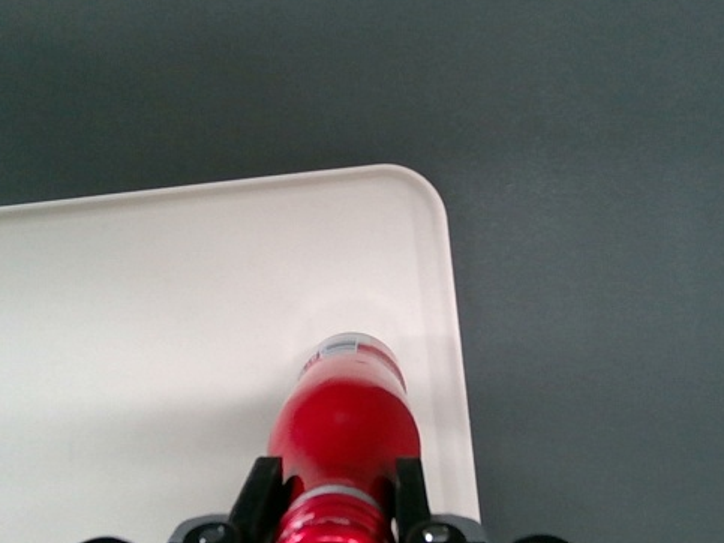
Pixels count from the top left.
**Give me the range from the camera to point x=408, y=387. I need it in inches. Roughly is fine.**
13

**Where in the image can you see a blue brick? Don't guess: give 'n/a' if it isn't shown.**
n/a

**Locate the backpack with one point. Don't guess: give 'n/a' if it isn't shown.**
n/a

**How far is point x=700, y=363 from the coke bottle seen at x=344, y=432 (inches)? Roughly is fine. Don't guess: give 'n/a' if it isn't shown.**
11

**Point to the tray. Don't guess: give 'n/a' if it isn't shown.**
x=90, y=365

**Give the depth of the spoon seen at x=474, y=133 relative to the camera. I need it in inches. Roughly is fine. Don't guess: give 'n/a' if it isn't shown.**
n/a

